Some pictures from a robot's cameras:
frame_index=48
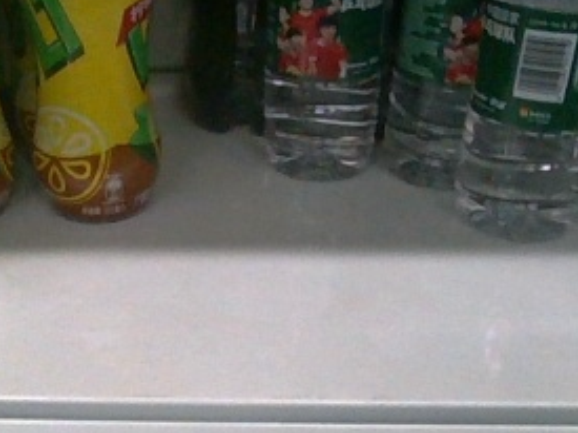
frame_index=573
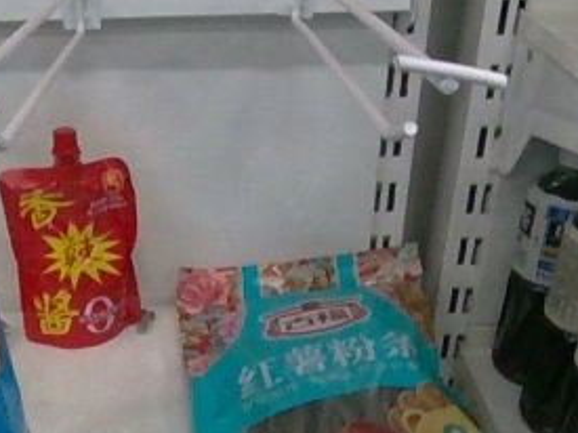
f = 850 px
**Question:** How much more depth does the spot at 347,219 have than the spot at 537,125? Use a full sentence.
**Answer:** Taking the spot at 537,125 as the reference, the spot at 347,219 is farther away by 95 mm.

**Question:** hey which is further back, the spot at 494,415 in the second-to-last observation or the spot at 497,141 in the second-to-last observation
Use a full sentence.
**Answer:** Between the spot at 494,415 in the second-to-last observation and the spot at 497,141 in the second-to-last observation, the greater distance from the camera belongs to the spot at 497,141 in the second-to-last observation.

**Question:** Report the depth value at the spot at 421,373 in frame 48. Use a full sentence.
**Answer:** Looking through the camera, the spot at 421,373 in frame 48 is about 342 mm away.

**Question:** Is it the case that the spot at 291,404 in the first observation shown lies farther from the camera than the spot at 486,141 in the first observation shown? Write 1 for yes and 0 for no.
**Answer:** 0

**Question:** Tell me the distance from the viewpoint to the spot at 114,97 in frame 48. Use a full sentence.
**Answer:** Judging by eye, the spot at 114,97 in frame 48 is 405 mm from the camera.

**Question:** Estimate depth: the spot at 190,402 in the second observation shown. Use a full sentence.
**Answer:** The spot at 190,402 in the second observation shown is at a depth of 599 mm.

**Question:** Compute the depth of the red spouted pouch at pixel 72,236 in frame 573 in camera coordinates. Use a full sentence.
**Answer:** Judging by eye, the red spouted pouch at pixel 72,236 in frame 573 is 622 mm from the camera.

